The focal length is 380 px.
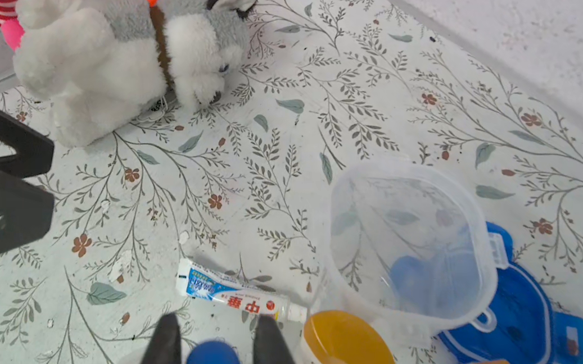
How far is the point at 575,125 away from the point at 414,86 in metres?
0.147

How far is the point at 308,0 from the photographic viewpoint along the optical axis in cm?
50.2

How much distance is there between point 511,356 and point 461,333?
0.032 metres

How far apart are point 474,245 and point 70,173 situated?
34.7 centimetres

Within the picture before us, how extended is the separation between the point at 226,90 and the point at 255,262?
0.187 metres

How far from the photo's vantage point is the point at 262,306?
0.990ft

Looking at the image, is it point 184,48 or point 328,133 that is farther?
point 328,133

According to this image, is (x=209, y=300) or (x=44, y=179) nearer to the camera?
(x=209, y=300)

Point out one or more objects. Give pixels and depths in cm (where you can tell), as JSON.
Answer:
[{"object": "empty clear jar", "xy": [412, 244]}, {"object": "plush husky", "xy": [127, 58], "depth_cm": 32.0}]

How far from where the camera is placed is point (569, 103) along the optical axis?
0.456m

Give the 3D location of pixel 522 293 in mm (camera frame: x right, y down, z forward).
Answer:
(168, 74, 339)

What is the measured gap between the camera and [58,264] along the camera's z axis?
314 mm

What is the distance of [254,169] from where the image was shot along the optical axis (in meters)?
0.376

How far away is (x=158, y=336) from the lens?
86 mm

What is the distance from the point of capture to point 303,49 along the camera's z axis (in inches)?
18.07

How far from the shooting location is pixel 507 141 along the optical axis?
411 mm

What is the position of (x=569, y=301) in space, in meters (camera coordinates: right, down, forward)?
(0.201, 0.079, 0.344)

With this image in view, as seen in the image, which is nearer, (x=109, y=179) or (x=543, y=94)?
(x=109, y=179)
